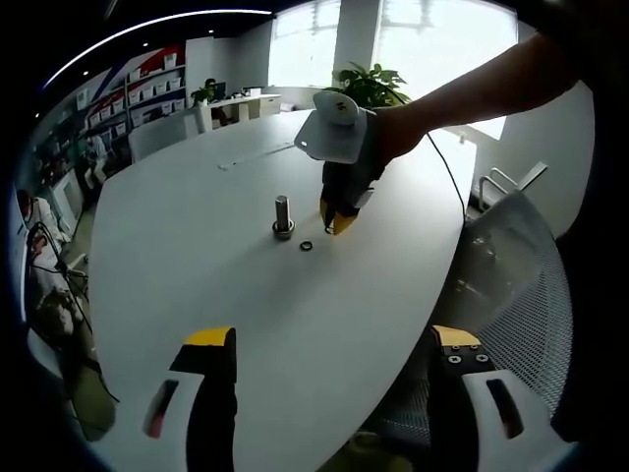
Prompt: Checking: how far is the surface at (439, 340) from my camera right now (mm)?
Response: 85 millimeters.

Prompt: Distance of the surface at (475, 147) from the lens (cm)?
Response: 129.6 centimeters.

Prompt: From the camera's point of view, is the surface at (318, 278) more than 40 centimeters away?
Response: No.

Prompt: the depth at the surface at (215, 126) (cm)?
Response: 261.5 centimeters.

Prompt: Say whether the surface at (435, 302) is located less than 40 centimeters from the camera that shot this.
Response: Yes.

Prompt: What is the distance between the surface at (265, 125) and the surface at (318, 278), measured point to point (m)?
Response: 0.959 meters.

